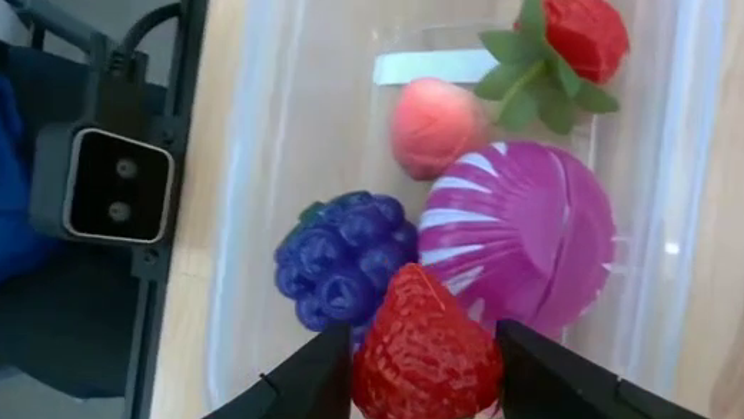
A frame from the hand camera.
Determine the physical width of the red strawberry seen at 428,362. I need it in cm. 2.9 cm
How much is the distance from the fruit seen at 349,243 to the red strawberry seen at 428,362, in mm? 47 mm
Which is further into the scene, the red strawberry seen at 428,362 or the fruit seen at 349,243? the fruit
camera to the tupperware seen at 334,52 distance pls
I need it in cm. 18.9 cm
